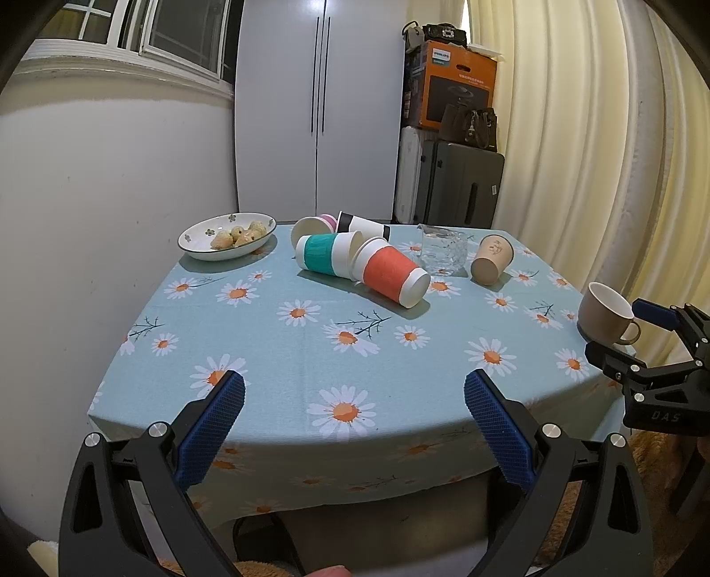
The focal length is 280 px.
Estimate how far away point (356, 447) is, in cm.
21.3
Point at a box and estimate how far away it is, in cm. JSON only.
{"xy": [442, 75], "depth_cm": 102.3}
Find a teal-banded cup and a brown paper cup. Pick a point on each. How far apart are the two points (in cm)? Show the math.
Teal-banded cup: at (319, 253), depth ≈ 38.8 cm
Brown paper cup: at (494, 255), depth ≈ 40.7 cm
Gap across the image ≈ 27.9 cm
Depth gap = 40.7 − 38.8 = 1.9 cm
Distance = √(gap across the image² + depth gap²) = √(27.9² + 1.9²) = 28.0 cm
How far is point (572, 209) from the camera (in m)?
0.804
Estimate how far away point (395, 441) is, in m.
0.218
